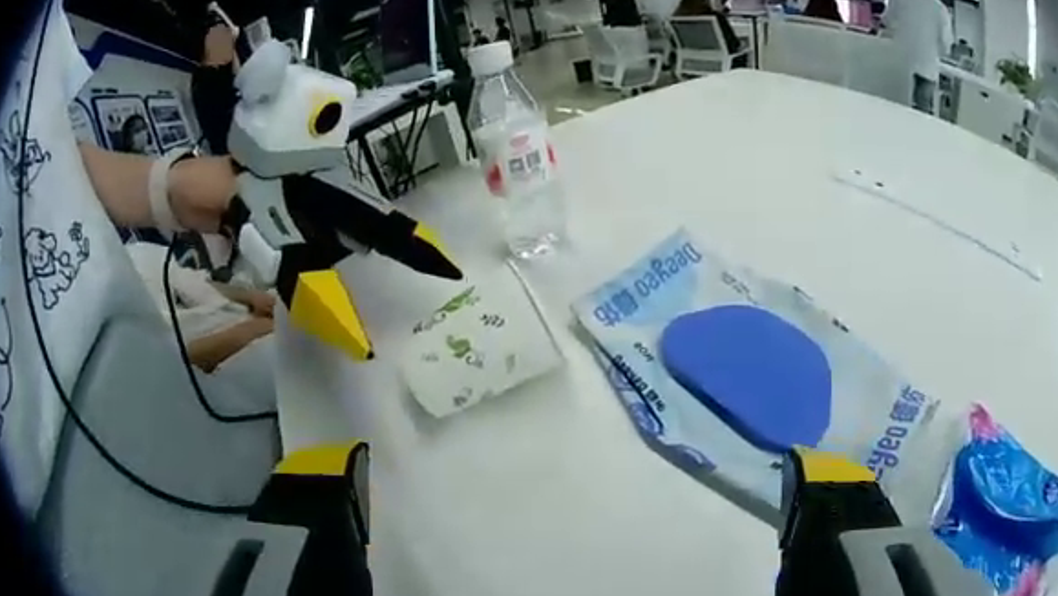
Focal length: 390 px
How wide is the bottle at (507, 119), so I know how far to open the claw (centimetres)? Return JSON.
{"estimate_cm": 5.4}

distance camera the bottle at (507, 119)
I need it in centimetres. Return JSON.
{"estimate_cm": 25.0}

